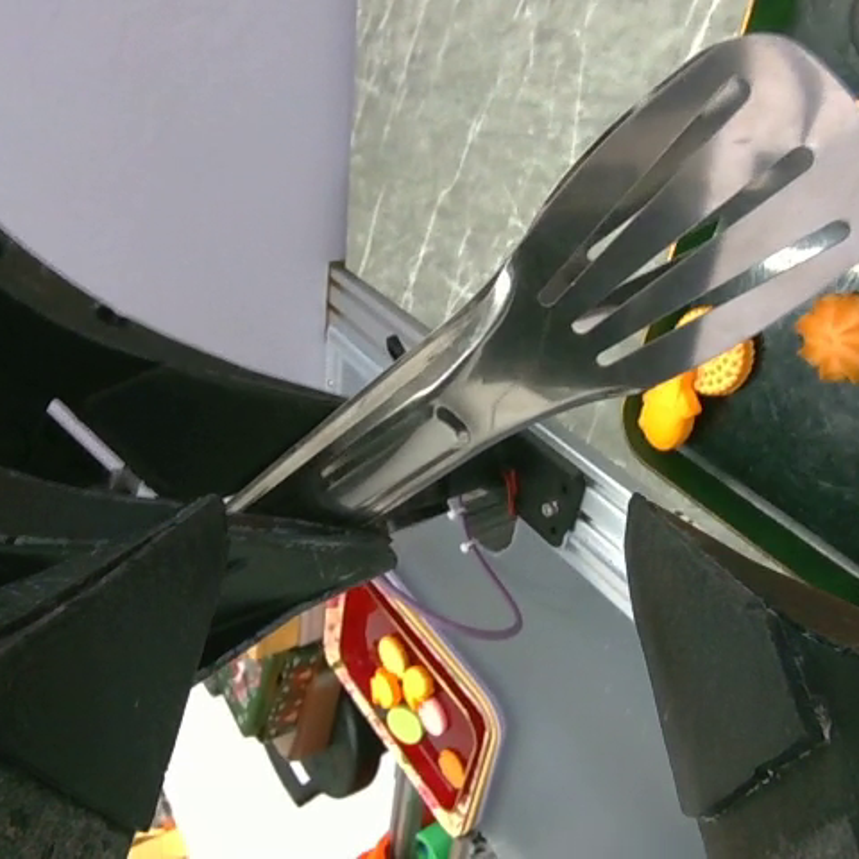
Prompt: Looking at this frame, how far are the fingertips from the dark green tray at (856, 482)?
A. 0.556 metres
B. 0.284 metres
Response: B

